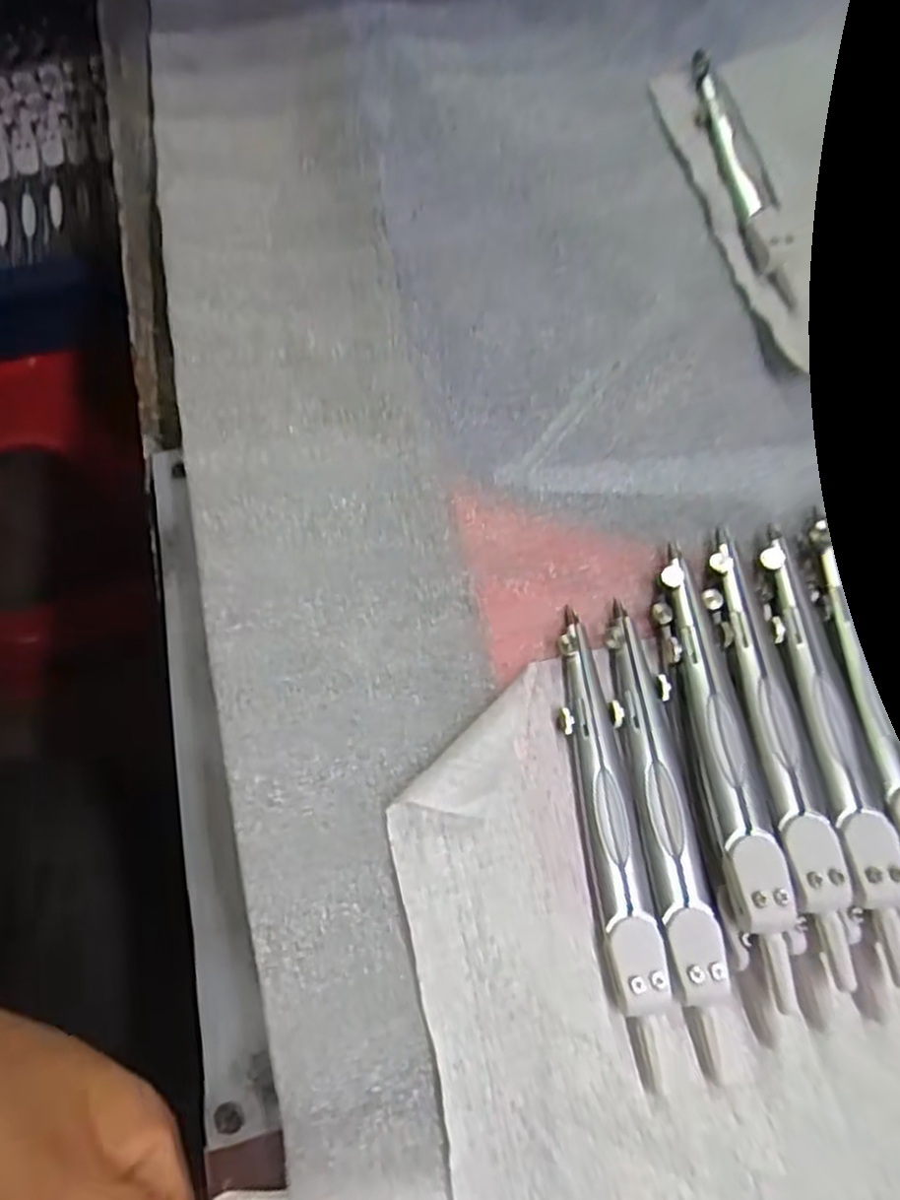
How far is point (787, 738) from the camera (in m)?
0.215
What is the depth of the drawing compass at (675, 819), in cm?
22.0
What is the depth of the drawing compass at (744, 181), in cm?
29.7
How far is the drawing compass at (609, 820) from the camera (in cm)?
22.0
